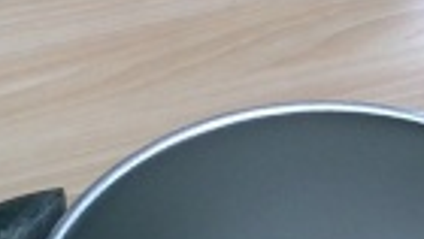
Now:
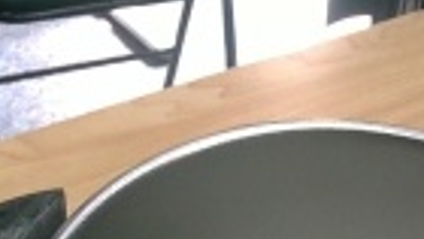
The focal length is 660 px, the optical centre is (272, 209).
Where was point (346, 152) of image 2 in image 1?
moved
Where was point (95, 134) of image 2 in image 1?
out of view
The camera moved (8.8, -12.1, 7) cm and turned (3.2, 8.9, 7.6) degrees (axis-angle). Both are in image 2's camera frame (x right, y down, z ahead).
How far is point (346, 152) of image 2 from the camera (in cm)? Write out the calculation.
In image 1: it moved, so can't triangulate
Depth ~ 9.4 cm
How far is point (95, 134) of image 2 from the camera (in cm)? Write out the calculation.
In image 1: out of view, so can't triangulate
Depth ~ 37.7 cm
